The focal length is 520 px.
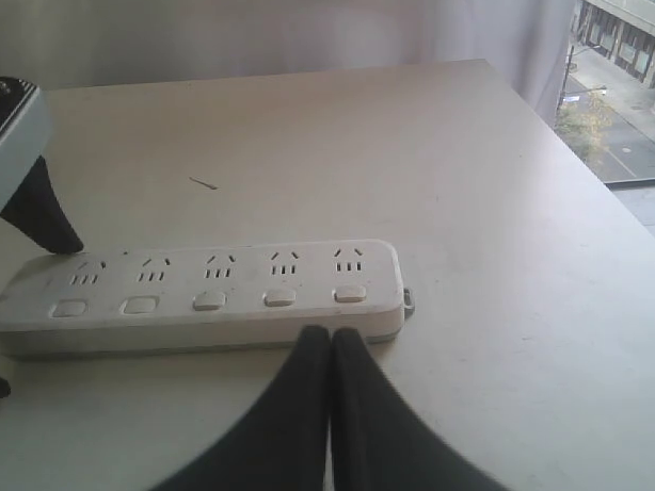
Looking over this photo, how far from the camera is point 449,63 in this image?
61.3cm

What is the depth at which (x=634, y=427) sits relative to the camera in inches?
9.33

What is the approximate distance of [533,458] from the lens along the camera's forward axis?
0.228 m

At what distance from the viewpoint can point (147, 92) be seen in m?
0.609

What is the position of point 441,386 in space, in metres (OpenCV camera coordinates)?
(0.055, 0.068, 0.259)

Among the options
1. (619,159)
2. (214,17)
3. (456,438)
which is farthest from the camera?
(619,159)

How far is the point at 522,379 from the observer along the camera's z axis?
259mm

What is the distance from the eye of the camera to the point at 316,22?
630 millimetres

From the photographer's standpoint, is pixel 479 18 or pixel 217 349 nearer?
pixel 217 349

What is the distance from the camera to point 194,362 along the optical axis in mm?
284

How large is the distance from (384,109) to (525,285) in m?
0.272

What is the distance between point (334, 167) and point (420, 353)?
8.18 inches

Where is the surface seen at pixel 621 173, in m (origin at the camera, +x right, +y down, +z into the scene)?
(0.942, -0.233, 1.686)

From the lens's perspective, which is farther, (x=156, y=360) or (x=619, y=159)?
(x=619, y=159)

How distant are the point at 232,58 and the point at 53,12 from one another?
8.13 inches

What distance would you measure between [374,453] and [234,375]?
0.703 feet

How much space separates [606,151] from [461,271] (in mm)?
1721

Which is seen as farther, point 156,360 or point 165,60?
point 165,60

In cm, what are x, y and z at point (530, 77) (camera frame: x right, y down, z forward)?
(27.1, -22.5, 69.3)

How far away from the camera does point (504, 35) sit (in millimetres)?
655

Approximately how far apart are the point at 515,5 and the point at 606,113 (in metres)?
1.547

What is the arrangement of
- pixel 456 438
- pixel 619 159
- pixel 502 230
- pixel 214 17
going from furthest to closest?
1. pixel 619 159
2. pixel 214 17
3. pixel 502 230
4. pixel 456 438

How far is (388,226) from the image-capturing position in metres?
0.366
